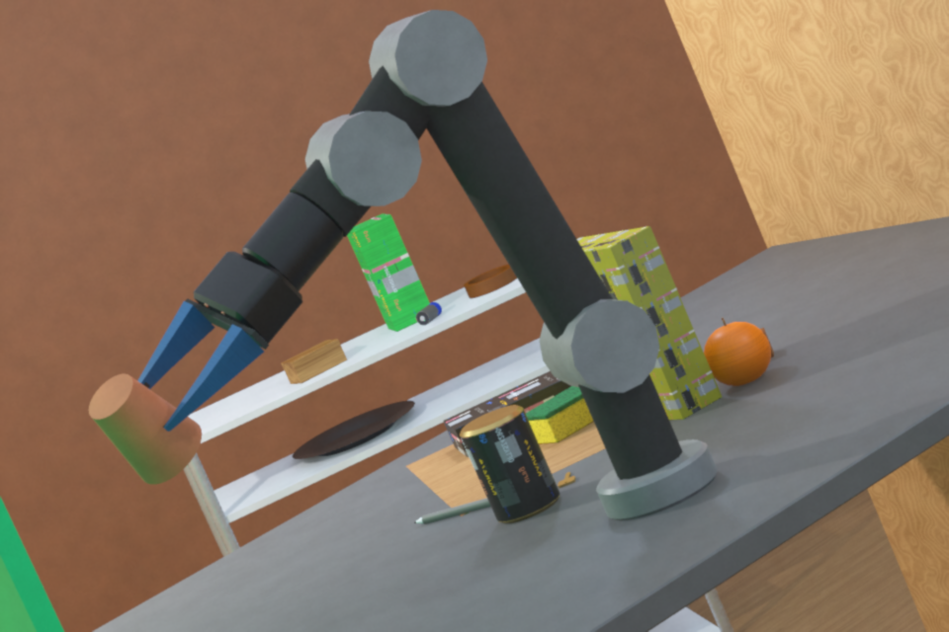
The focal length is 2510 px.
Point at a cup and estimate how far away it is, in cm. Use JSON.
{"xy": [144, 429], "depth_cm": 235.2}
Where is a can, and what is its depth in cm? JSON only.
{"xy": [510, 464], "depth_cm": 266.4}
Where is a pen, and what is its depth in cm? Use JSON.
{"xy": [454, 512], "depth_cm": 282.1}
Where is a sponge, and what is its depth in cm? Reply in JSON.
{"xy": [560, 417], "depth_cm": 296.7}
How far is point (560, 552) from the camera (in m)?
2.494
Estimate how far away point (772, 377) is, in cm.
283.0
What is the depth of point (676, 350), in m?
2.814
